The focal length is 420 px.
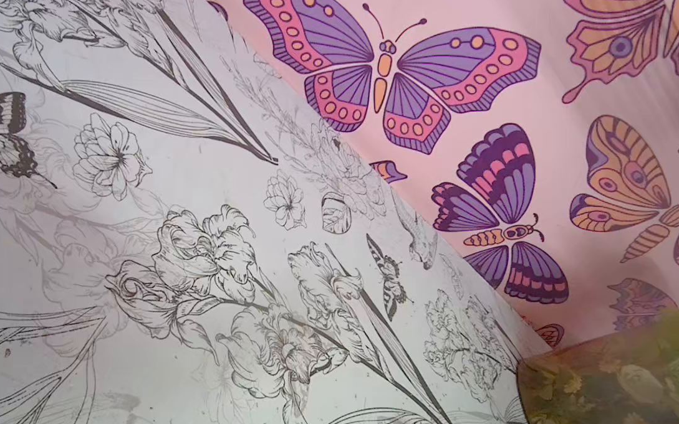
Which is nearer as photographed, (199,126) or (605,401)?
(199,126)

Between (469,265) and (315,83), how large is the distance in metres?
0.365

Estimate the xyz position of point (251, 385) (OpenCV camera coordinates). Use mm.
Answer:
(-63, 116, 283)

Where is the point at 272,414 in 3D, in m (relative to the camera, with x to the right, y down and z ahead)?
(-0.049, 0.136, 0.286)

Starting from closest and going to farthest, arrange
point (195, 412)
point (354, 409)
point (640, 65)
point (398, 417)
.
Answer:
point (195, 412) → point (354, 409) → point (398, 417) → point (640, 65)

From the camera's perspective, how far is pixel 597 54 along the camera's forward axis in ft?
1.748

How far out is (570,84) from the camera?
1.822ft

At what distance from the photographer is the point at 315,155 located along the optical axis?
1.619 feet

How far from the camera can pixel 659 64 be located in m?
0.540

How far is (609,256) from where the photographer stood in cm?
73.4

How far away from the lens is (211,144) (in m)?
0.365

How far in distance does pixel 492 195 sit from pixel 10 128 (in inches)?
23.38

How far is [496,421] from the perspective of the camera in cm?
54.4

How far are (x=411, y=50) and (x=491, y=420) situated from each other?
0.423 metres

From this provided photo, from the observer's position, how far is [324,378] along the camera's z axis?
343mm

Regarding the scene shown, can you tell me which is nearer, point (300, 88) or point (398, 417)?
point (398, 417)

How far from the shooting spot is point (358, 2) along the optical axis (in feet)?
1.618

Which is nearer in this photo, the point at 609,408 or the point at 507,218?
the point at 609,408

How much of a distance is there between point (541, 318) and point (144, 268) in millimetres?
777

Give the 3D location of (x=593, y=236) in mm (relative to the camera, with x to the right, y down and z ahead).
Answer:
(360, 39, 707)

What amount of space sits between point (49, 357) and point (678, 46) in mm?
632

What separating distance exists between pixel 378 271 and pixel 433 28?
0.256 meters

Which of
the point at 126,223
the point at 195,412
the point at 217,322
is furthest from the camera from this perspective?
the point at 217,322
